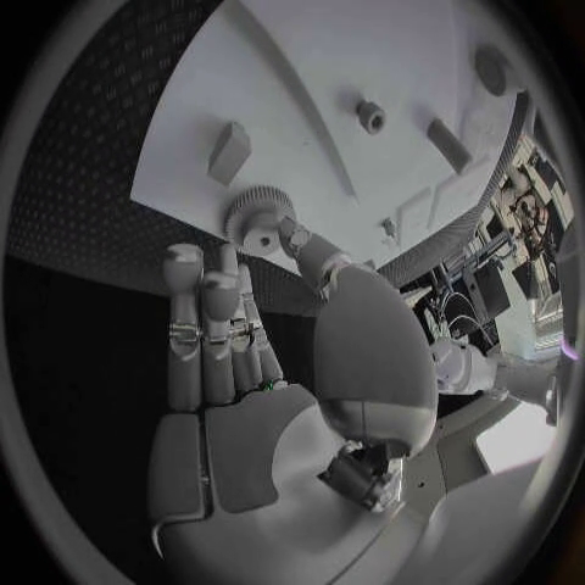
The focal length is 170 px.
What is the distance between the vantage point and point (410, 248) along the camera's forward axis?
0.950 feet

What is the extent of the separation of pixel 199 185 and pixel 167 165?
25 millimetres

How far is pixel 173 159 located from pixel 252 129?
51 mm

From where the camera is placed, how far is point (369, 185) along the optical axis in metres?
0.119

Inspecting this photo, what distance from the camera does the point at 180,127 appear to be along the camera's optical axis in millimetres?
61

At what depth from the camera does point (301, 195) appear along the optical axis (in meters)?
0.129

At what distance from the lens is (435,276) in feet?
3.759

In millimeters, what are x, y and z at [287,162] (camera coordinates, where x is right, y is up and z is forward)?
(-1, 72, 101)

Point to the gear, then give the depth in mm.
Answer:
(256, 219), 117 mm

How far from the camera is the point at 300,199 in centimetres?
13.2

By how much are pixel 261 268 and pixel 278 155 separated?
0.425 ft

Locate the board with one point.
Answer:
[330, 73]

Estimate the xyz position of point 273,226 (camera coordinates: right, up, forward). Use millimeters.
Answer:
(-11, 41, 122)

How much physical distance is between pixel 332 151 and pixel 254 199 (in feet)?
0.208

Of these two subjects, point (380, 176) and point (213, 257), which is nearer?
point (380, 176)

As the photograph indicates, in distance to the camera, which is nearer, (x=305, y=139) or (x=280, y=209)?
(x=305, y=139)

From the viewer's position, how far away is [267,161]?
97mm

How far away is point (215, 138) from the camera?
0.243ft

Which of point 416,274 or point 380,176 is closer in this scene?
point 380,176
